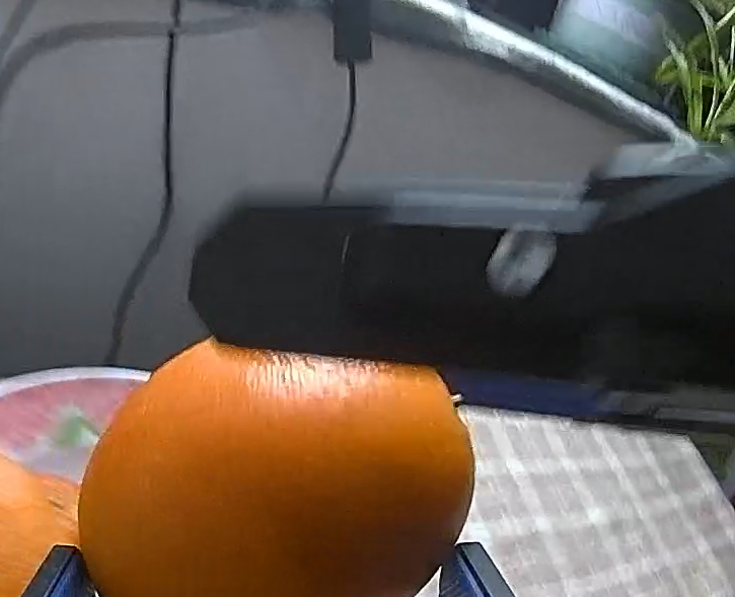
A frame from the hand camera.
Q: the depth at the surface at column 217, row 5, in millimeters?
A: 298 mm
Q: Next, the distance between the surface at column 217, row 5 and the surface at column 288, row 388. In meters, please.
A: 0.274 m
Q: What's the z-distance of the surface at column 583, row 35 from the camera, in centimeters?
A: 49.0 cm
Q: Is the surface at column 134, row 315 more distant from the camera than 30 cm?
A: yes
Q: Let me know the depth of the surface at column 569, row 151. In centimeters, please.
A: 44.3 cm
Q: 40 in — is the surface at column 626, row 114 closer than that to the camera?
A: yes
